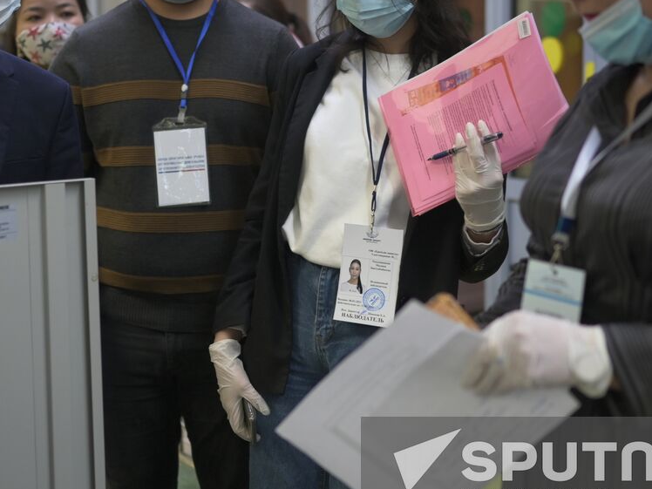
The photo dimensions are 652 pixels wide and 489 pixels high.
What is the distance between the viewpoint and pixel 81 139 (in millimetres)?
2094

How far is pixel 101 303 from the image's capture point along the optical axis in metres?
2.13

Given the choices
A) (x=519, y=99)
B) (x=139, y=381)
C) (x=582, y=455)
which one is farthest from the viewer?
(x=139, y=381)

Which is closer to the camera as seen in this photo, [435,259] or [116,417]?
[435,259]

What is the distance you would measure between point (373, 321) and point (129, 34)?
2.85 feet

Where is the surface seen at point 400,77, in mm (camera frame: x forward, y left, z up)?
(1824, -137, 309)

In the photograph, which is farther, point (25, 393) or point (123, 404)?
point (123, 404)

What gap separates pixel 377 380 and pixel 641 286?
314mm

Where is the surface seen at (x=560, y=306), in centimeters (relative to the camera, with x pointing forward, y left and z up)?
(120, -28, -7)

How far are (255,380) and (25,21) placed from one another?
1.99m

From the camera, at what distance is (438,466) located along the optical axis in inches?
50.5

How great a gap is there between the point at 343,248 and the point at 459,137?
0.91 feet

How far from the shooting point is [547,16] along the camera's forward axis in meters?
4.68

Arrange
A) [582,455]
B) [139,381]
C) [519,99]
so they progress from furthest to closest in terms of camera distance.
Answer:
[139,381] > [519,99] > [582,455]

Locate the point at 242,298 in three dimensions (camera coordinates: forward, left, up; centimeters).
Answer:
(188, 16, -10)

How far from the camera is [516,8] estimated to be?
478 cm

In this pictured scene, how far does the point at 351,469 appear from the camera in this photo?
45.9 inches

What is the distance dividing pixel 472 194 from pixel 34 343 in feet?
2.38

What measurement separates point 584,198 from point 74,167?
3.54ft

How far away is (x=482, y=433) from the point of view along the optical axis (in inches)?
50.4

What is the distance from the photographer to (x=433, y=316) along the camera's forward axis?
1041 mm

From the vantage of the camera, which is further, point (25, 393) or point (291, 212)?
point (291, 212)

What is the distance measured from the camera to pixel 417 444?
126 cm
